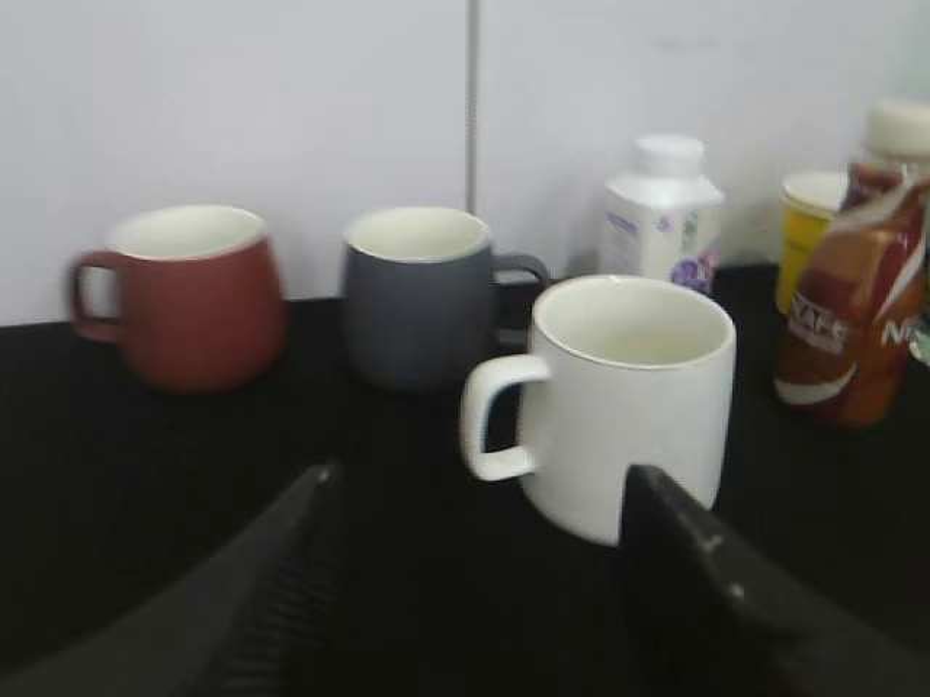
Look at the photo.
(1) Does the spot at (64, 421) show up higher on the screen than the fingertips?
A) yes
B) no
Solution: A) yes
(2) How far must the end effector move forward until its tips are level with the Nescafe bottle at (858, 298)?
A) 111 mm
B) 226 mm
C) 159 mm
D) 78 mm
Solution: B) 226 mm
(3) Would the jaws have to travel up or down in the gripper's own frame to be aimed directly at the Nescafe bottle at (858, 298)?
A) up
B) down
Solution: B) down
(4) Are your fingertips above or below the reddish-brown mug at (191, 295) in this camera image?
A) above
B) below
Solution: B) below
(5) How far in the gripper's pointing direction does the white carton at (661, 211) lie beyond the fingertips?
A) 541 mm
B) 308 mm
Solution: B) 308 mm
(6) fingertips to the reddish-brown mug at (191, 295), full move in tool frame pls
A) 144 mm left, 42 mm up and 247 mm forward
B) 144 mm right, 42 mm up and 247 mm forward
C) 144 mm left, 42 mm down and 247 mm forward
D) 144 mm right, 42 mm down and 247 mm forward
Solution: C) 144 mm left, 42 mm down and 247 mm forward
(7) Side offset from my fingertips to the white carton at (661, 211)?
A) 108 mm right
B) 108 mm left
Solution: A) 108 mm right
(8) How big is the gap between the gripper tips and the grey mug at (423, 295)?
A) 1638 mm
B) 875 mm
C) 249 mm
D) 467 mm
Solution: C) 249 mm
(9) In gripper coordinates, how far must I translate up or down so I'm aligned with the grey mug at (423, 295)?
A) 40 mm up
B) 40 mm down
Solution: B) 40 mm down
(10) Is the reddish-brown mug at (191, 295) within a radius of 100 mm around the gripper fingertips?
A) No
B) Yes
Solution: A) No
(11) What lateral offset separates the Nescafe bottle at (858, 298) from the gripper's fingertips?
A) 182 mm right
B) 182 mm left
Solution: A) 182 mm right
